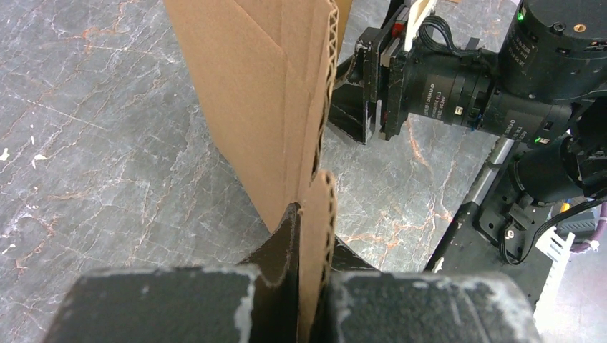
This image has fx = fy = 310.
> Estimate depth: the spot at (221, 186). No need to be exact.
~29 cm.
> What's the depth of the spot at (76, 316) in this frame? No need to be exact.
~3 cm.
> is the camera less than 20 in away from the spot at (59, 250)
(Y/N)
Y.
